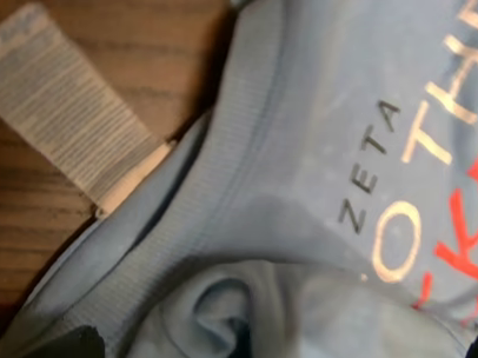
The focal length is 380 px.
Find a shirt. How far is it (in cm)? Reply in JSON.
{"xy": [298, 153], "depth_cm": 14.8}
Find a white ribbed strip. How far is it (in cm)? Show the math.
Position in the image: (52, 100)
Opposite edges: (24, 139), (95, 69)
Apparent span = sqrt((95 - 24)^2 + (139 - 69)^2) = 100 px
Actual span: about 2.7 cm
Depth = focal length * actual span / apparent span = 380 * 2.7 / 100 = 10.3 cm
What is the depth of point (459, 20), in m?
0.19
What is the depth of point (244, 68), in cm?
13.2
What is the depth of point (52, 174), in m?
0.10
